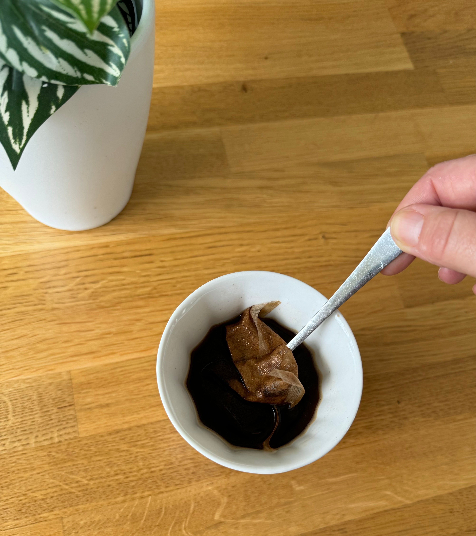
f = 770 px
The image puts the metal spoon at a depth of 33 cm.
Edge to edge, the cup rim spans 8 cm.
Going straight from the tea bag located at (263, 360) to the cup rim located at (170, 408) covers 5 cm.
